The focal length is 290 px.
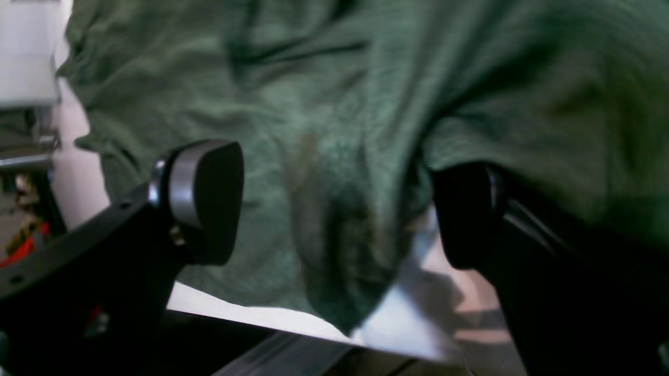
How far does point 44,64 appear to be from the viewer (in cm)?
51.6

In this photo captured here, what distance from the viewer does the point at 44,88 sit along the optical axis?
52.0 cm
